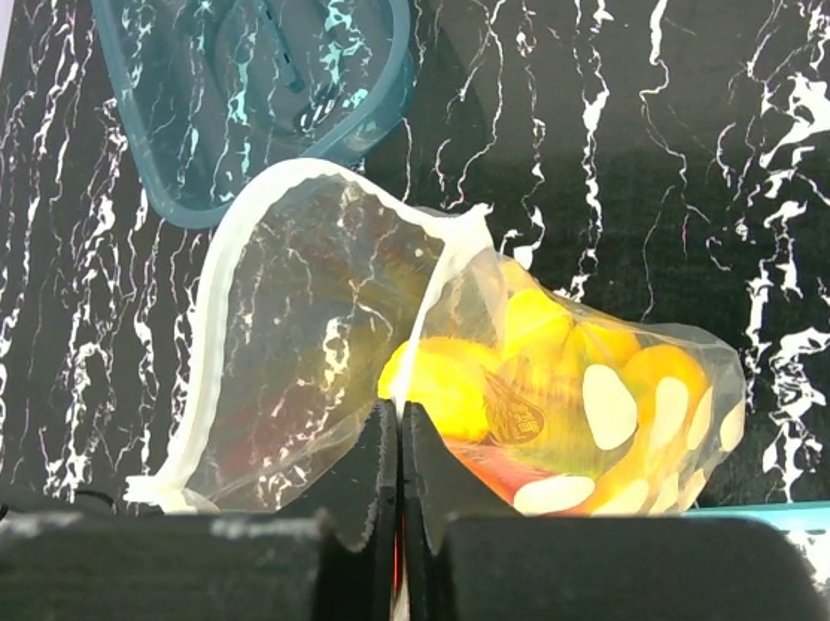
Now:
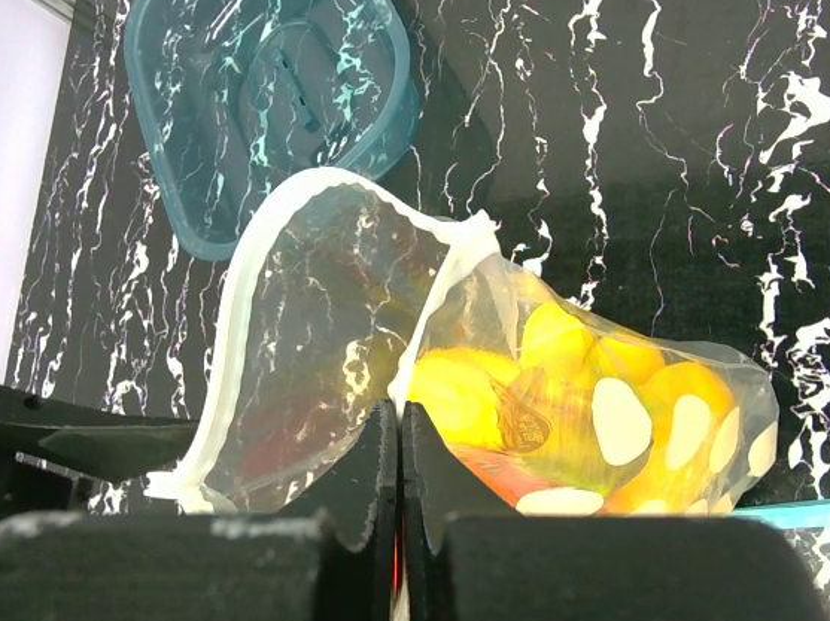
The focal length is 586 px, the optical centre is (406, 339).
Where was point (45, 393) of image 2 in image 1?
[0, 351]
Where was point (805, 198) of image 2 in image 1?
[801, 206]
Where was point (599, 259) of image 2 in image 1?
[592, 252]
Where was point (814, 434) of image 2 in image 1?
[789, 440]
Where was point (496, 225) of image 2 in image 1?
[488, 208]
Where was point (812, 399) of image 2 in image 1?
[790, 407]
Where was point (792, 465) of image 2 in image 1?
[765, 469]
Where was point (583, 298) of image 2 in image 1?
[573, 291]
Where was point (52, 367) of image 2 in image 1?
[8, 323]
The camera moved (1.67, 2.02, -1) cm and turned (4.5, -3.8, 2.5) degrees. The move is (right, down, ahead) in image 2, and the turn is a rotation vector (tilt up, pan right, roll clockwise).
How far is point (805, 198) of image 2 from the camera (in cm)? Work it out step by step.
In image 1: (801, 206)
Lens distortion: small
Without the rotation = (801, 206) rotated by (-4.5, 3.8, -2.5) degrees = (848, 230)
Disparity in x = 848 - 805 = 43 px
Pixels from centre = 848 - 406 = 442 px
Depth = (focal length × move right - pixels from centre × move ahead) / disparity = (586 × 1.67 - 442 × (-1)) / 43 = (978.62 - (-442)) / 43 = 1420.62 / 43 = 33.0 cm
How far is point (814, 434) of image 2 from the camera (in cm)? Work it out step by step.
In image 1: (789, 440)
Lens distortion: small
Without the rotation = (789, 440) rotated by (-4.5, 3.8, -2.5) degrees = (859, 475)
Disparity in x = 859 - 814 = 45 px
Pixels from centre = 859 - 406 = 453 px
Depth = (focal length × move right - pixels from centre × move ahead) / disparity = (586 × 1.67 - 453 × (-1)) / 45 = (978.62 - (-453)) / 45 = 1431.62 / 45 = 31.8 cm
